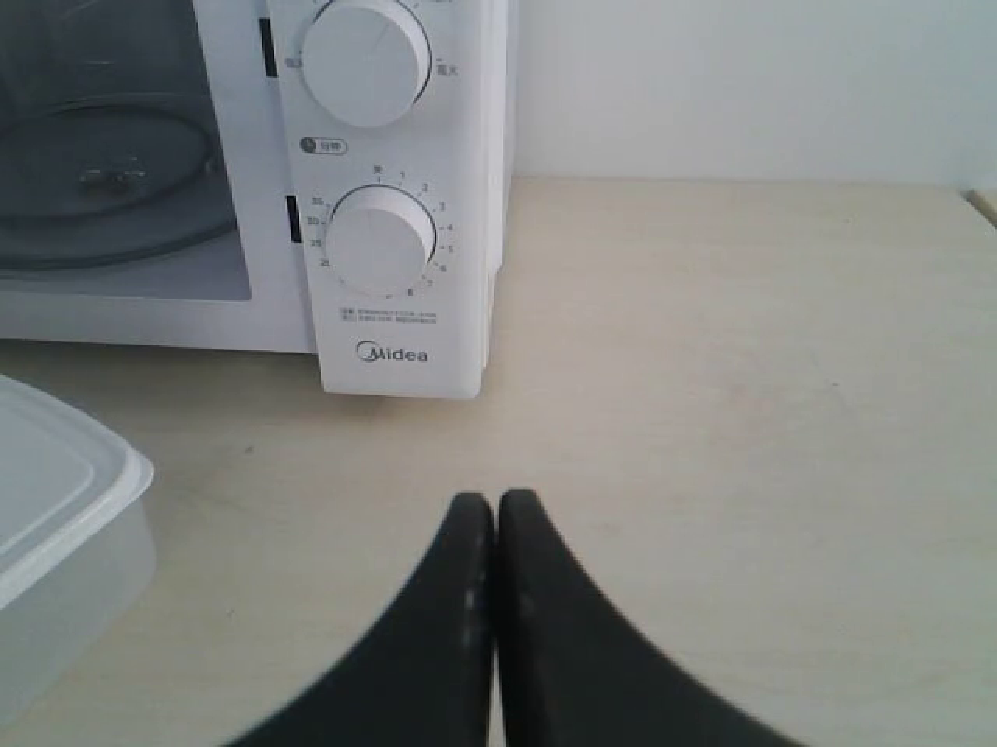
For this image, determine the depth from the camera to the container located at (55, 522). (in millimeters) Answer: 272 mm
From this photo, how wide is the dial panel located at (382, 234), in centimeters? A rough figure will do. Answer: 4 cm
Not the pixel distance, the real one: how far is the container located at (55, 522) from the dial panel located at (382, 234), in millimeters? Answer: 161 mm
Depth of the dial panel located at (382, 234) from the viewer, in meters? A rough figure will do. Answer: 0.32 m
